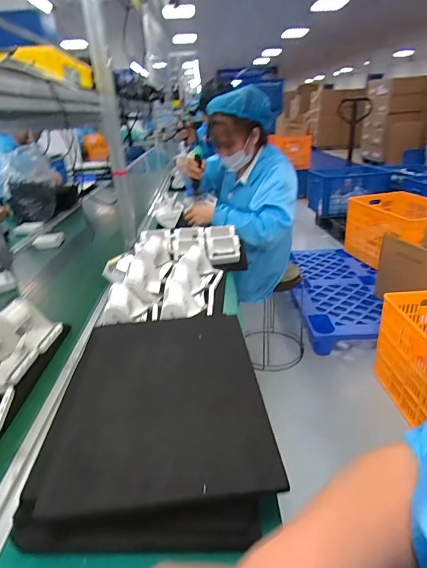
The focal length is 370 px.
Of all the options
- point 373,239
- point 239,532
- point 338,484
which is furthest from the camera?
point 373,239

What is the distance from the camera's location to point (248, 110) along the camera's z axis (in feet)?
4.25

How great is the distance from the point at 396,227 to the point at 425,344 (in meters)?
1.50

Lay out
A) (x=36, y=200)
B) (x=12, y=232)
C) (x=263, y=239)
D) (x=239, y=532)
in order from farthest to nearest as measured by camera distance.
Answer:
(x=36, y=200), (x=12, y=232), (x=263, y=239), (x=239, y=532)

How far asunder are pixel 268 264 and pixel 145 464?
1.25 metres

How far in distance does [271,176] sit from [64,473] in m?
1.19

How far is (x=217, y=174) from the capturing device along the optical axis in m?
1.59

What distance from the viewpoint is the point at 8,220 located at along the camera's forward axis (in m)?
1.79

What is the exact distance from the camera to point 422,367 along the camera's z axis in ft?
4.48

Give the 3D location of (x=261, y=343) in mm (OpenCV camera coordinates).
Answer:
(258, 325, 1989)

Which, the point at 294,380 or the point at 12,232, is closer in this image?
the point at 12,232

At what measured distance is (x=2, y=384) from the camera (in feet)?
2.01

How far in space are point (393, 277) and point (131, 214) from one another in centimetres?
133.3

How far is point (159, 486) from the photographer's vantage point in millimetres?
366

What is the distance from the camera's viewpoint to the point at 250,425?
0.44m

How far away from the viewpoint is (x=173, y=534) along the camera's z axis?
1.204 feet

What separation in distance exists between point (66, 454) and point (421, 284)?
1888mm

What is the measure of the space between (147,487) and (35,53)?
0.93 m

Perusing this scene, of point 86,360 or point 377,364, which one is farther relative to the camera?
point 377,364

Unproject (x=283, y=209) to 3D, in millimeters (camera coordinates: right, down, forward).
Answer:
(254, -270, 1331)

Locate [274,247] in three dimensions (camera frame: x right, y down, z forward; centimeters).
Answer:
(24.4, -14.6, 147.6)

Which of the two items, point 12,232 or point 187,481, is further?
point 12,232

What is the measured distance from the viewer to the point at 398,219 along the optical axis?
8.425 ft
